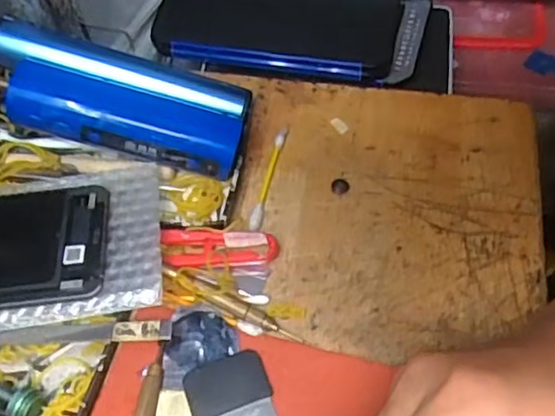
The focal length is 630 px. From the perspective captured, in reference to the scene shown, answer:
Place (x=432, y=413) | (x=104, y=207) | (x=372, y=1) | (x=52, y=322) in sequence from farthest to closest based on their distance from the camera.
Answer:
(x=372, y=1), (x=104, y=207), (x=52, y=322), (x=432, y=413)

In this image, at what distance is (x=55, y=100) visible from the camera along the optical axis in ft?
1.127

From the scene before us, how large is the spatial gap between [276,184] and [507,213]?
13.4 centimetres

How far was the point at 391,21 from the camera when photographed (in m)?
0.478

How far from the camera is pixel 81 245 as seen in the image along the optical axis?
0.329m

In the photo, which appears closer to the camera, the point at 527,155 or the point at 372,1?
the point at 527,155

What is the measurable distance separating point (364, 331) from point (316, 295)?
0.032 meters

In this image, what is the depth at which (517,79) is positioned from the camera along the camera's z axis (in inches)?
17.49

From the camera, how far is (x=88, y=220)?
0.337 metres

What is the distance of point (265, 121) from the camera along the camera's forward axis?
1.320ft

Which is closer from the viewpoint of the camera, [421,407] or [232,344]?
[421,407]

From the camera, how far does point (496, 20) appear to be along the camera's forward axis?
0.475 meters

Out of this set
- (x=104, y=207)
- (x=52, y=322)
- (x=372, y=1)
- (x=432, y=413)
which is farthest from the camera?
(x=372, y=1)

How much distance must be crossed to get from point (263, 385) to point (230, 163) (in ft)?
0.408

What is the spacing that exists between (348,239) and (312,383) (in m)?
0.085

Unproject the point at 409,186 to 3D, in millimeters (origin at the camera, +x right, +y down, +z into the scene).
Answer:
(78, -13, 371)

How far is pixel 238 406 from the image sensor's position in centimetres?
30.2

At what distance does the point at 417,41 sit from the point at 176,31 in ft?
0.680

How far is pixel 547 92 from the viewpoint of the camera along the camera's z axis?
43.5cm

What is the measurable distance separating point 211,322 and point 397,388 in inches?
4.44

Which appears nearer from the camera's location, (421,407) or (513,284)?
(421,407)

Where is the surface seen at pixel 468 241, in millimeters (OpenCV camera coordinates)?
(106, 19, 351)

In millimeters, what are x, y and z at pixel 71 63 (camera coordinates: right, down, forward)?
(-120, -84, 363)
